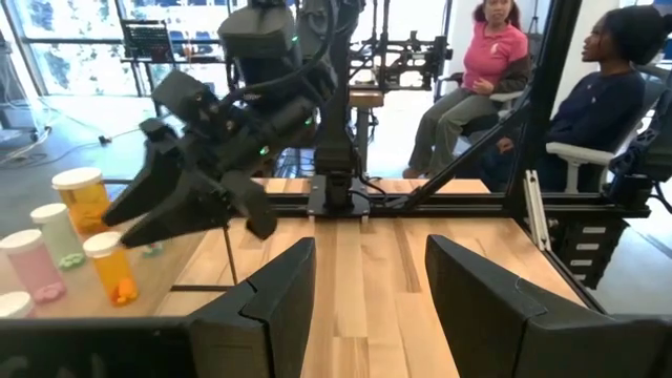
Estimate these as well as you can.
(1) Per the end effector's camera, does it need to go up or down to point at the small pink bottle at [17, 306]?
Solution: Go down.
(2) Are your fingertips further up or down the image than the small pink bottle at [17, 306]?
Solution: In the image, the fingertips appear further up.
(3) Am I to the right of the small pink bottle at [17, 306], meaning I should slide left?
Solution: Yes.
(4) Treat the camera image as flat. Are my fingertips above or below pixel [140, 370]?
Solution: In the camera image, the fingertips are above pixel [140, 370].
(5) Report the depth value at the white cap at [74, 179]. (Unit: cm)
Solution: It's 36.6 centimetres away.
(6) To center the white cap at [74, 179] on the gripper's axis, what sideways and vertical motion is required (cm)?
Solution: It's 30.0 centimetres to the left and 5.6 centimetres down in the gripper's frame.
